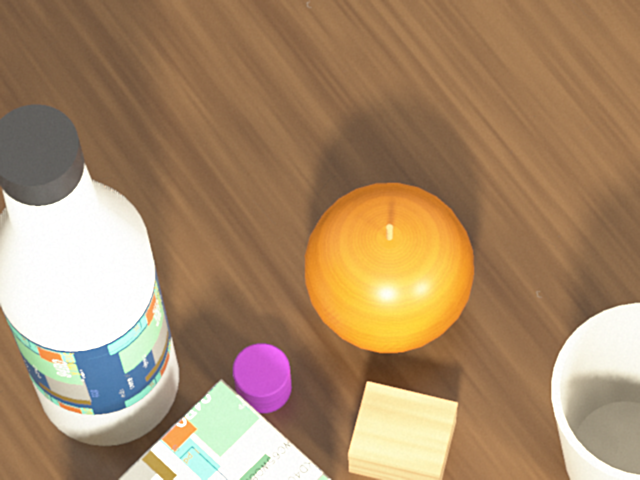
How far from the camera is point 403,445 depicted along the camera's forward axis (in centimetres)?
94.2

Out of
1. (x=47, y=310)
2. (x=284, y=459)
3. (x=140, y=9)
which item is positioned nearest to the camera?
(x=47, y=310)

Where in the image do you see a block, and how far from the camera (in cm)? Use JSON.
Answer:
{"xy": [401, 435], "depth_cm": 94.3}

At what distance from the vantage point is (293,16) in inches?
41.26

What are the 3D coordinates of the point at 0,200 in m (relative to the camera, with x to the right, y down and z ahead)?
(-0.140, -0.017, 1.016)

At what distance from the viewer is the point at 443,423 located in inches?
37.20

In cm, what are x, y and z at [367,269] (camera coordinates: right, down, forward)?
(1.9, 1.2, 93.2)

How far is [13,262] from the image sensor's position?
0.83m

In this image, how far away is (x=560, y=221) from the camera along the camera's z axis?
3.300ft

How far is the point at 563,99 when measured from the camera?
1.03 meters

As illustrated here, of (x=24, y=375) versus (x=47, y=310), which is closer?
(x=47, y=310)

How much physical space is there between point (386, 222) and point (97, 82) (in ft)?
0.57

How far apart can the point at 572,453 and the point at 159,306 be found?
0.17 metres

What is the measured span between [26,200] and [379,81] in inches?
11.52

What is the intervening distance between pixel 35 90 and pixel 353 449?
0.747ft

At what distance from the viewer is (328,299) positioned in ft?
3.10

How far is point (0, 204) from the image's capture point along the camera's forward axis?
1015 millimetres

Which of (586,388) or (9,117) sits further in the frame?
(586,388)
